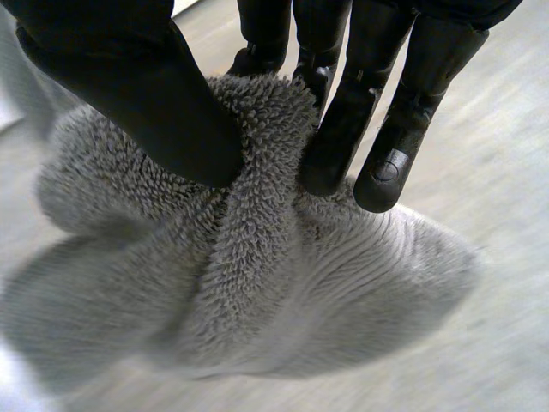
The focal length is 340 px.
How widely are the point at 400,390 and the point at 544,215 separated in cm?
40.0

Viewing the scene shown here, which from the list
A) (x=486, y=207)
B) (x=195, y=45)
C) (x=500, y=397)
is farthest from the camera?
(x=195, y=45)

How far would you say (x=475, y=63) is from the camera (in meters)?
0.75

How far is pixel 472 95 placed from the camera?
0.72 meters

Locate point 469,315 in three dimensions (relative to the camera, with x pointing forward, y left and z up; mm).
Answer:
(541, -320, -181)

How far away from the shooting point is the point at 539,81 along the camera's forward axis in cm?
71.5

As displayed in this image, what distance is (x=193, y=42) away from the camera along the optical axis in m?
0.84

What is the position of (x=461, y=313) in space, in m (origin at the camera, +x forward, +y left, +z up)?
(0.543, -0.309, -0.179)

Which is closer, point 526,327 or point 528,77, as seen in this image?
point 526,327

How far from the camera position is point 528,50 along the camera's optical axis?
0.75m

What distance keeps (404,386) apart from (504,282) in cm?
24.0

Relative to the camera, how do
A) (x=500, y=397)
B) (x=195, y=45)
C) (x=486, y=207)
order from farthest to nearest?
(x=195, y=45)
(x=486, y=207)
(x=500, y=397)

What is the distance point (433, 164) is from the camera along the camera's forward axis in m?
0.66

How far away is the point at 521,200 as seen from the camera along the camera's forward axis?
61.1 cm

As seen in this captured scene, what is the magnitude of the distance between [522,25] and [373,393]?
2.853 ft

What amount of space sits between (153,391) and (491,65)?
0.94 meters

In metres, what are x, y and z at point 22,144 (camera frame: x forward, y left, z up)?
(0.756, 0.562, 0.132)

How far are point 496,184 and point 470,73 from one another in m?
0.28

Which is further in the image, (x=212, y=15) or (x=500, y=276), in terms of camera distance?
(x=212, y=15)

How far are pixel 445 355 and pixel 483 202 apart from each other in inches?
11.13

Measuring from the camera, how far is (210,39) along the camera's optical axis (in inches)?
32.90

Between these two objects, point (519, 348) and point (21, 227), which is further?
point (21, 227)

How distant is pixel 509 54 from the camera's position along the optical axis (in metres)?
0.75
